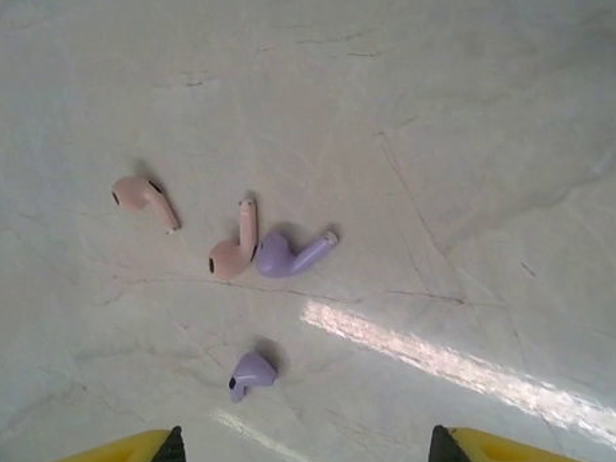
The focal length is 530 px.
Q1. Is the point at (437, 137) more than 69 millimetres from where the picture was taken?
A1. yes

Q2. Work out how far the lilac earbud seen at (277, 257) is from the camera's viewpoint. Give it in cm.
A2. ~19.0 centimetres

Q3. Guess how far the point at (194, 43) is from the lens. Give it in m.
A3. ~0.199 metres

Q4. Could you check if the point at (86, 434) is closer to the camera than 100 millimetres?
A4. no

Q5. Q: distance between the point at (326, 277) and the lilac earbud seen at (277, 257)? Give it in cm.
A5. ~1.9 centimetres

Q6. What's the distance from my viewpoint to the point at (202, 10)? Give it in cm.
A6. ~19.4 centimetres

